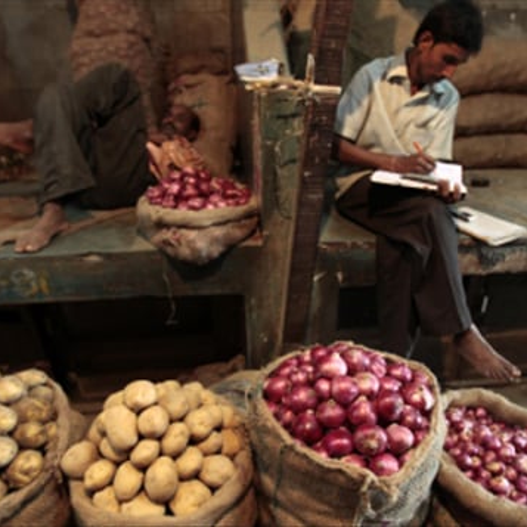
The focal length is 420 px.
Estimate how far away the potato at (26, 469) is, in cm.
146.4
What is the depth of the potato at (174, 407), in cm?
158.3
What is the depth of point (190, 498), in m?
1.472
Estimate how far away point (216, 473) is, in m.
1.528
